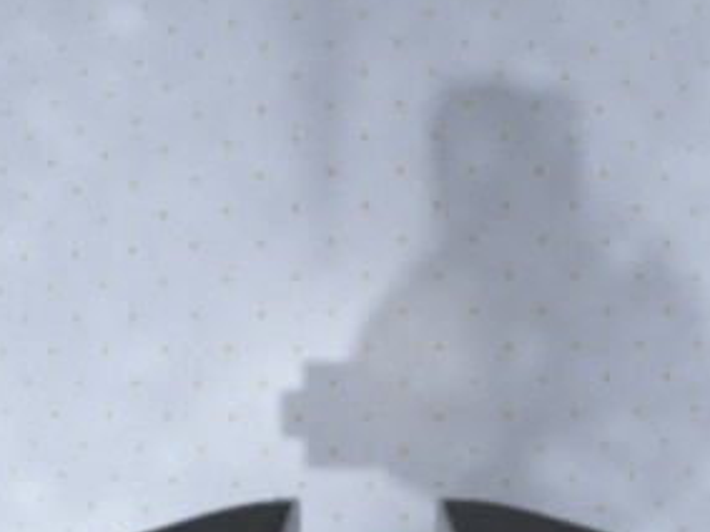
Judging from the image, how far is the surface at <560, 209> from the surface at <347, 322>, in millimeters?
84 millimeters
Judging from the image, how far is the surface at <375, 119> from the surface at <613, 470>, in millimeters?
151 millimeters
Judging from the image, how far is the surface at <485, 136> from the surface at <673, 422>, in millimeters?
124 millimeters
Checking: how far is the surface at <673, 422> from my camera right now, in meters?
0.20 meters
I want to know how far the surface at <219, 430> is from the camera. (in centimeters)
21 centimeters
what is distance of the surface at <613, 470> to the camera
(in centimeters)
20 centimeters
